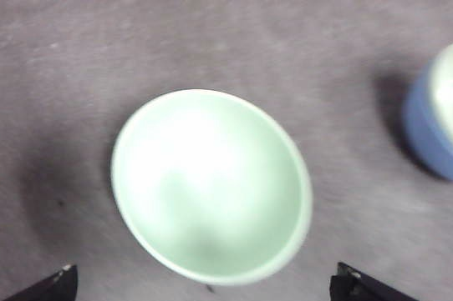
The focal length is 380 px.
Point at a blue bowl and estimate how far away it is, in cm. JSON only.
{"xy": [428, 134], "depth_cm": 34.5}
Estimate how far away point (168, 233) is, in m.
0.29
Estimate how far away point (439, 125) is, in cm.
33.3
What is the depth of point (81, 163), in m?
0.29
